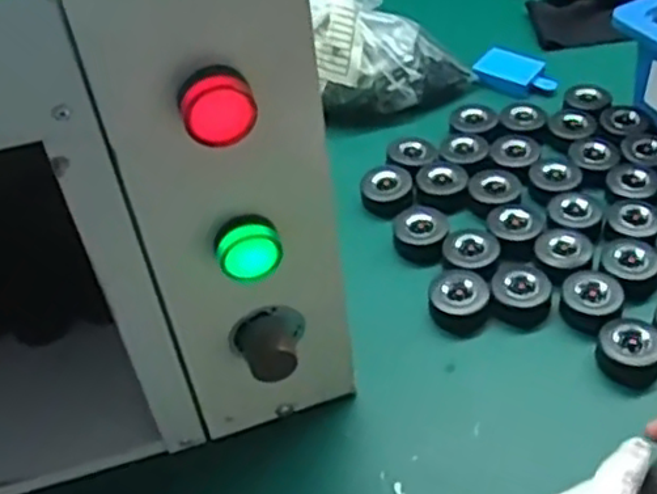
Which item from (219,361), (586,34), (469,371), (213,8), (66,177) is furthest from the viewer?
(586,34)

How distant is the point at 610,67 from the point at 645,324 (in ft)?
0.90

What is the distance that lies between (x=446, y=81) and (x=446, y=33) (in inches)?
8.49

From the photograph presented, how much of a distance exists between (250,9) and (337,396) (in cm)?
24.8

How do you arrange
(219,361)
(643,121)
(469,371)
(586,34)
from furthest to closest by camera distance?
(586,34) → (643,121) → (469,371) → (219,361)

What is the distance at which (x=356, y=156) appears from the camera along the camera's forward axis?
1.985 ft

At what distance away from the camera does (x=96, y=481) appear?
0.45 m

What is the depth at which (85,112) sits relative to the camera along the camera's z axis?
0.31 meters

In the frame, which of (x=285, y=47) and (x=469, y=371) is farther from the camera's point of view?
(x=469, y=371)

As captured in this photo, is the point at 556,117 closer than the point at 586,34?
Yes

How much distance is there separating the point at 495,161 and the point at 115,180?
33.1cm

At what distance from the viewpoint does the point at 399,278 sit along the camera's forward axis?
21.03 inches

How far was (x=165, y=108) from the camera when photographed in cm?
31.7

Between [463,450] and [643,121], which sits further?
[643,121]

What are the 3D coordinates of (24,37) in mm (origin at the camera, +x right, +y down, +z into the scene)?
(-104, -72, 285)

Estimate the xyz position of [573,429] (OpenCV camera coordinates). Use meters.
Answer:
(0.136, 0.100, 0.453)

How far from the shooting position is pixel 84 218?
345 mm

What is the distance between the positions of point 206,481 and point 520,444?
0.17 meters

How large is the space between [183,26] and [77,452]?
26.4cm

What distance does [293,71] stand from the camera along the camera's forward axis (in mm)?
319

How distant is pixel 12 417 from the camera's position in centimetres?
47.5

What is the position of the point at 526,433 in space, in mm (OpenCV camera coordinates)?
(110, 102, 454)

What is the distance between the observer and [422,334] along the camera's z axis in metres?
0.49
